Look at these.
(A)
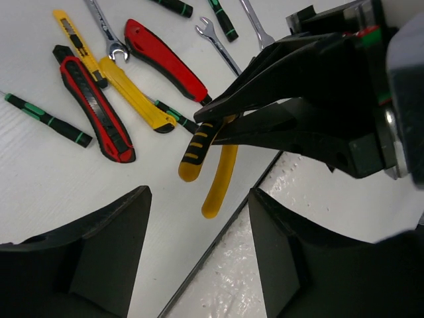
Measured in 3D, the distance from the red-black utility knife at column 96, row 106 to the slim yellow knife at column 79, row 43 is eight centimetres.
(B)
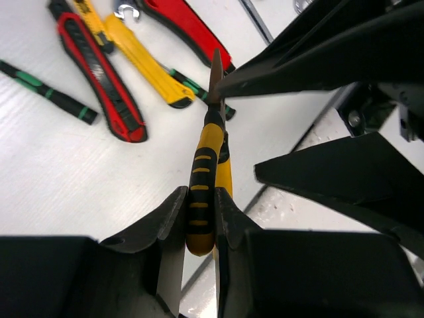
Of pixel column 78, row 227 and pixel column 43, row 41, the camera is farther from pixel column 78, row 227.
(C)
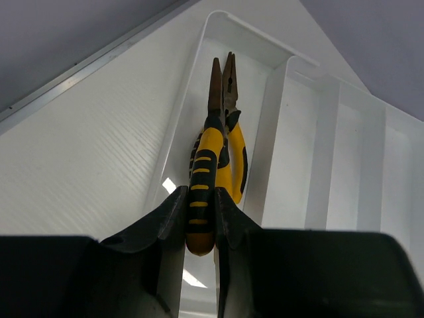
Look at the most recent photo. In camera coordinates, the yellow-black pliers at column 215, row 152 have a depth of fifteen centimetres.
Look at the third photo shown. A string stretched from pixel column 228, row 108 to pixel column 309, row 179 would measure thirteen centimetres.
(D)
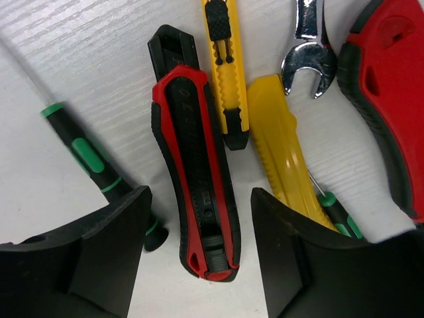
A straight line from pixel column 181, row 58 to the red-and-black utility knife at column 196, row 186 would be six centimetres long.
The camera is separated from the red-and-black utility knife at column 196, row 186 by fourteen centimetres.
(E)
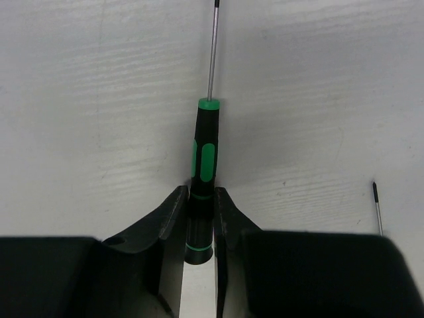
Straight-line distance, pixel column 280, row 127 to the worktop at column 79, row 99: ten centimetres.
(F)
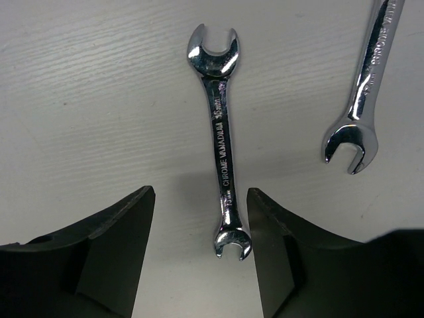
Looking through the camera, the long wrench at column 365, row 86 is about sixteen centimetres away.
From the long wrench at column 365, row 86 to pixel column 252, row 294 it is seventeen centimetres.
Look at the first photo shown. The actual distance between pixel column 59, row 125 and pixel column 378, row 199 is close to sixty-eight centimetres.
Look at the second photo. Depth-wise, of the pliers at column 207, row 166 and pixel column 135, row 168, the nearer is the pliers at column 207, row 166.
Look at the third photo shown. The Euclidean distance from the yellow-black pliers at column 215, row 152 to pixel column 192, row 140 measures eleven centimetres.
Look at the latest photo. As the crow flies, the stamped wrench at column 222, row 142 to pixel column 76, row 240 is eleven centimetres.
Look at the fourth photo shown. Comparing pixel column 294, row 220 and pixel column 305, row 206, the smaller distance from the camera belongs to pixel column 294, row 220.
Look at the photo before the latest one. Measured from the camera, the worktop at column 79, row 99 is thirteen centimetres away.
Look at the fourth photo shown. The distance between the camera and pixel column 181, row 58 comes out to eleven centimetres.
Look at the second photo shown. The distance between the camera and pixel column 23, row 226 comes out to twenty-seven centimetres.
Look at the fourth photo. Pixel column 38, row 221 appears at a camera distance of sixteen centimetres.
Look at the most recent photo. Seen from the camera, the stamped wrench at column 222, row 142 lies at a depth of sixteen centimetres.
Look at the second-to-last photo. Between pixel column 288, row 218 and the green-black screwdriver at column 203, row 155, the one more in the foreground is the green-black screwdriver at column 203, row 155.
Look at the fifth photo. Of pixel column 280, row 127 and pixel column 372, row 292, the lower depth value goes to pixel column 372, row 292.
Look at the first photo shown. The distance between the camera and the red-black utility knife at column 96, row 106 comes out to thirty-one centimetres.
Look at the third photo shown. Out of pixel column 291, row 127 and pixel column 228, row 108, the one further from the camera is pixel column 291, row 127.
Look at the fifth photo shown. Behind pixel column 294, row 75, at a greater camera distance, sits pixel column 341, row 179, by three centimetres.
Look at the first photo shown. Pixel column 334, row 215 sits fifty-five centimetres from the camera.
